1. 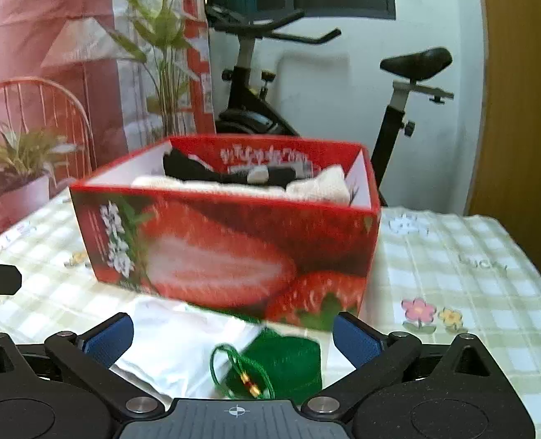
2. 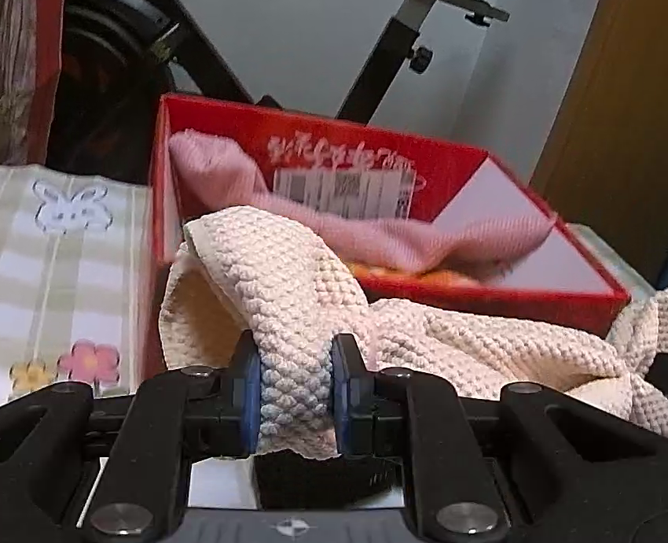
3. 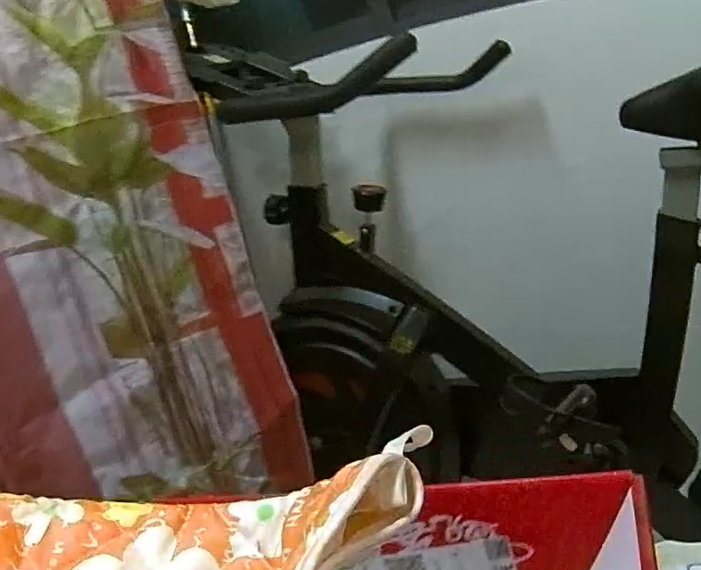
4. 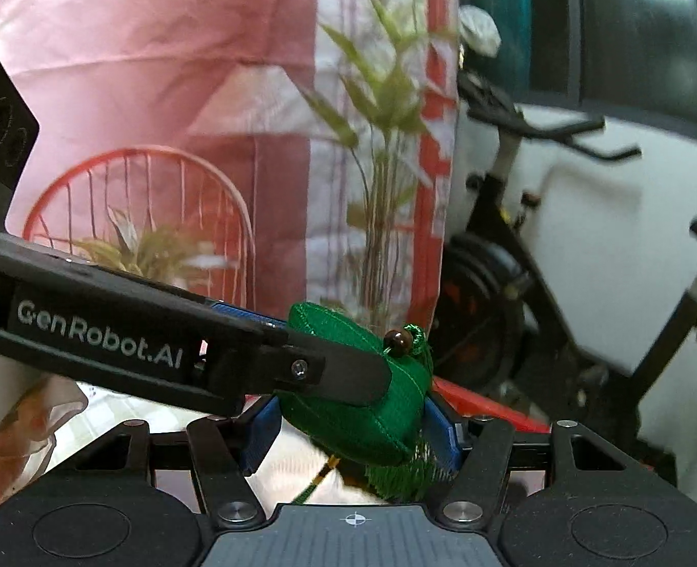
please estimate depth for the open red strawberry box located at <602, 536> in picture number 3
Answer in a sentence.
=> The z-distance from the camera to the open red strawberry box located at <602, 536> in picture number 3 is 31.9 centimeters.
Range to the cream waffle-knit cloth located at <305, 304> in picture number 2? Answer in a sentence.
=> From where the picture was taken, the cream waffle-knit cloth located at <305, 304> in picture number 2 is about 14.3 centimeters away.
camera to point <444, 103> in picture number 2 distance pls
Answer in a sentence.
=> Point <444, 103> in picture number 2 appears at a camera distance of 142.7 centimeters.
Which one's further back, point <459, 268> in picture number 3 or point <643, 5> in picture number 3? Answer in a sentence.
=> Checking point <459, 268> in picture number 3 against point <643, 5> in picture number 3, the farther from the camera turns out to be point <459, 268> in picture number 3.
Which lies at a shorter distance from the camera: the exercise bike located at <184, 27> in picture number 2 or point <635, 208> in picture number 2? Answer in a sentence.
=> Of point <635, 208> in picture number 2 and the exercise bike located at <184, 27> in picture number 2, the one nearer the lens is point <635, 208> in picture number 2.
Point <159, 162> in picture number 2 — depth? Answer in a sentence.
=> Measured from the camera, point <159, 162> in picture number 2 is 34.5 centimeters away.
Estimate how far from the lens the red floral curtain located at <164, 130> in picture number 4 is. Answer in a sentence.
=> The camera sees the red floral curtain located at <164, 130> in picture number 4 at a depth of 50.6 centimeters.
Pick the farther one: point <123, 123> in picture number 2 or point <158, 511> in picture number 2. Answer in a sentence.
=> Given point <123, 123> in picture number 2 and point <158, 511> in picture number 2, the farther one from the lens is point <123, 123> in picture number 2.
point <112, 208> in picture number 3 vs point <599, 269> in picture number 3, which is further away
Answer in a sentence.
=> Between point <112, 208> in picture number 3 and point <599, 269> in picture number 3, the one lying at greater depth is point <599, 269> in picture number 3.
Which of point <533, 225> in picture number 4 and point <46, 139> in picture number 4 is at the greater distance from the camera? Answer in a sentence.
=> In terms of distance to the camera, between point <533, 225> in picture number 4 and point <46, 139> in picture number 4 the larger belongs to point <533, 225> in picture number 4.
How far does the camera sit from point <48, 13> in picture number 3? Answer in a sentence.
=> Along the camera's viewing axis, point <48, 13> in picture number 3 is 78.8 centimeters out.
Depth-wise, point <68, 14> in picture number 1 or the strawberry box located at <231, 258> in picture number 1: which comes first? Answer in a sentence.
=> In the comparison between point <68, 14> in picture number 1 and the strawberry box located at <231, 258> in picture number 1, the closer to the camera is the strawberry box located at <231, 258> in picture number 1.
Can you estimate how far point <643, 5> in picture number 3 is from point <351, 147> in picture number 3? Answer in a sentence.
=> The distance separating point <351, 147> in picture number 3 and point <643, 5> in picture number 3 is roughly 65.5 centimeters.
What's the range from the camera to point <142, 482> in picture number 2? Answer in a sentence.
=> The z-distance from the camera to point <142, 482> in picture number 2 is 6.9 centimeters.
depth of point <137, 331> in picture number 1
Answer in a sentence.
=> Along the camera's viewing axis, point <137, 331> in picture number 1 is 25.9 centimeters out.
